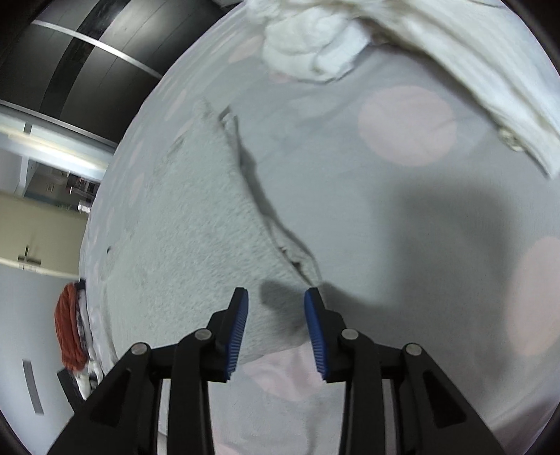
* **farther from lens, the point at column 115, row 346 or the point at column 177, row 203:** the point at column 115, row 346
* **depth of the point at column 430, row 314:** 7.4 cm
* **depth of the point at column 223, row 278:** 15.0 cm
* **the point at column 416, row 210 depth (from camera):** 9.0 cm
